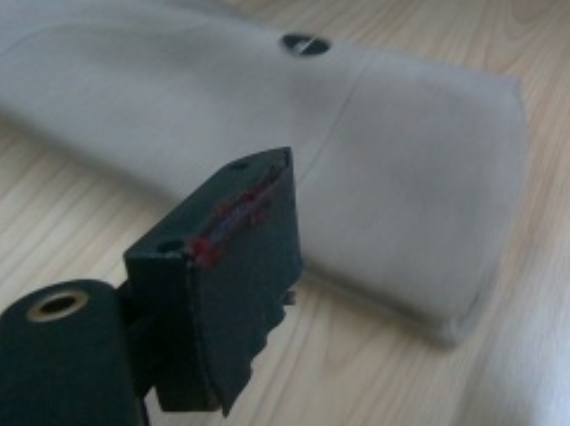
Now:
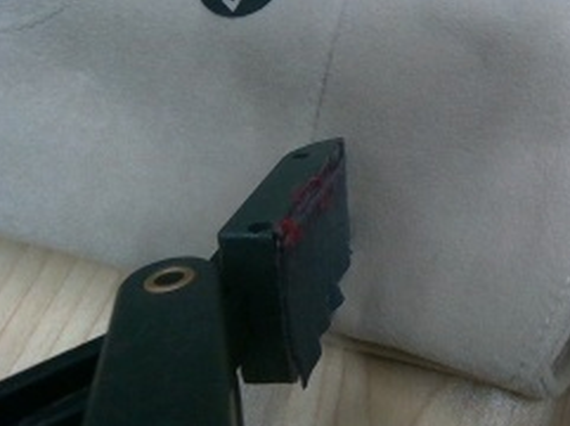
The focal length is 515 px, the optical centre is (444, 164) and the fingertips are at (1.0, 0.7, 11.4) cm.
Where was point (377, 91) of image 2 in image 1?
[371, 123]
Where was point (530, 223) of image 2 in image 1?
[466, 216]
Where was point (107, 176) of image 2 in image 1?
[187, 138]
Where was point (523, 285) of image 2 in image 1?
[457, 251]
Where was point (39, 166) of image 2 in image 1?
[142, 124]
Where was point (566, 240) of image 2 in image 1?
[487, 229]
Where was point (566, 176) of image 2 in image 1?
[493, 185]
